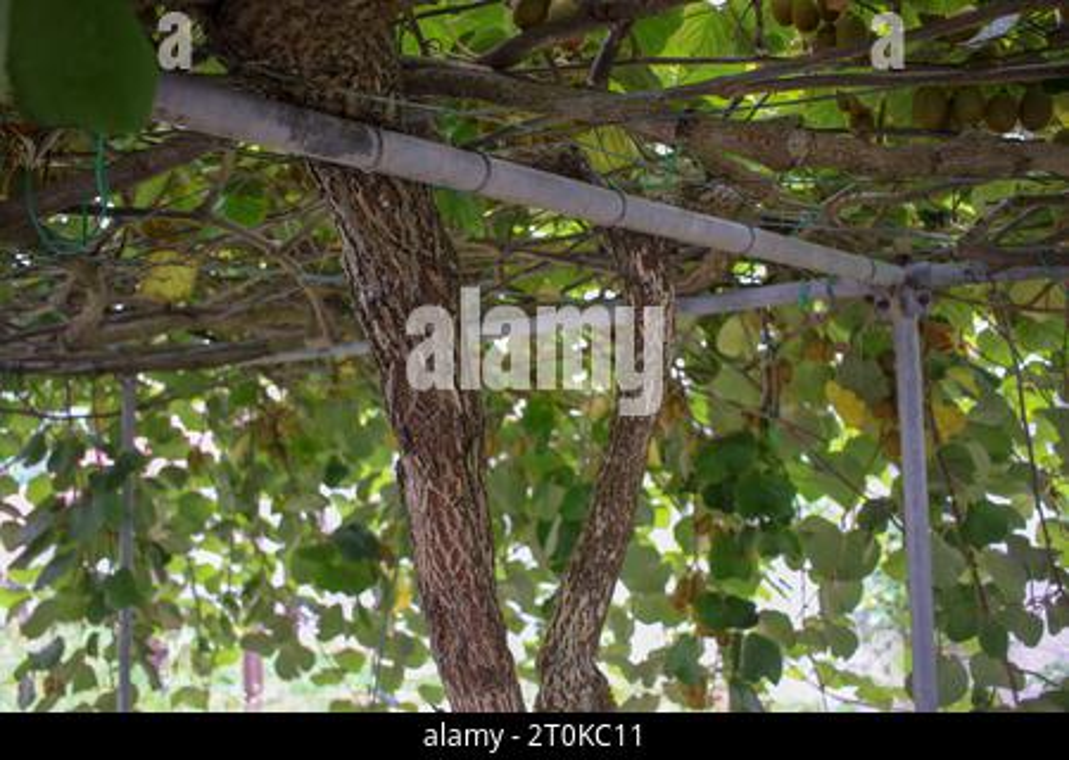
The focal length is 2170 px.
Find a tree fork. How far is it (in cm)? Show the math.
Location: (606, 502)
Endpoints: (573, 711), (644, 236)
Size in pixels = √((644 − 573)² + (711 − 236)²) = 480 px
True size ≈ 104.0 cm
Depth = focal length × true size / size in pixels = 2170 × 104.0 / 480 = 470.2 cm
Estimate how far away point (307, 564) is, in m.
6.956
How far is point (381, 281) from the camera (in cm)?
402.8
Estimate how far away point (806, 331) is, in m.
6.455
